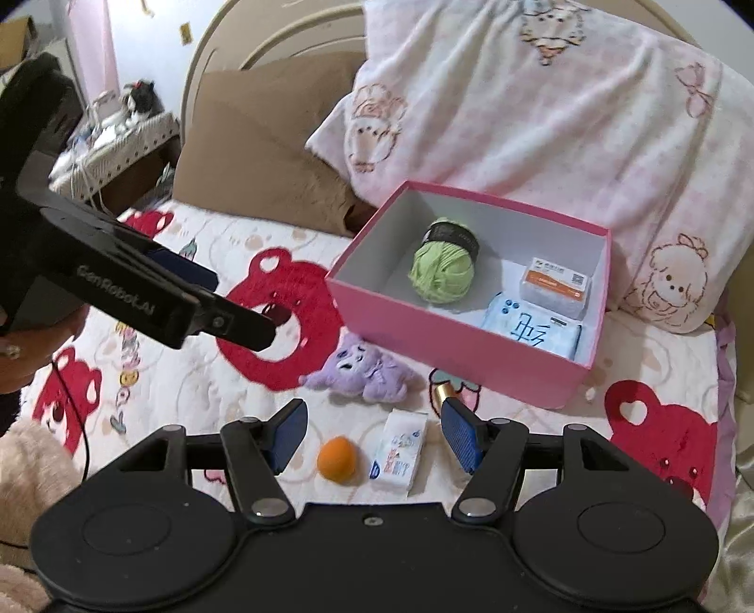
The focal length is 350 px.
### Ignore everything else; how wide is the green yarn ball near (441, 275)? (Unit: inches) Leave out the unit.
3.0

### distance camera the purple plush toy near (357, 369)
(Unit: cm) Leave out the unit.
38.4

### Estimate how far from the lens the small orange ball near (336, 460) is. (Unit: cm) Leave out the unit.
33.2

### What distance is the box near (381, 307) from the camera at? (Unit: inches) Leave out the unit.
14.1

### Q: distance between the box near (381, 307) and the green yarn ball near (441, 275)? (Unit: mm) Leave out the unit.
99

